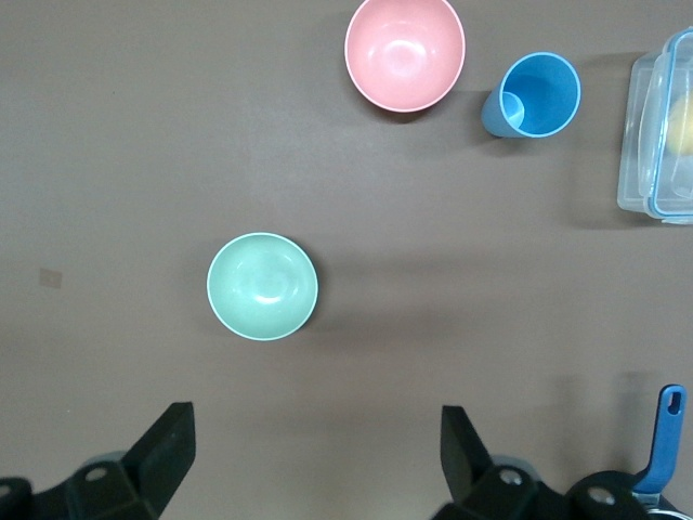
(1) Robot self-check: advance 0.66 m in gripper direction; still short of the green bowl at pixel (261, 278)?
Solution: no
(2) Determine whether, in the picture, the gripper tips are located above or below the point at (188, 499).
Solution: above
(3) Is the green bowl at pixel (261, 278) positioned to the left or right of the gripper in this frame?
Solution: left
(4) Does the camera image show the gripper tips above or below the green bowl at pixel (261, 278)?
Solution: below
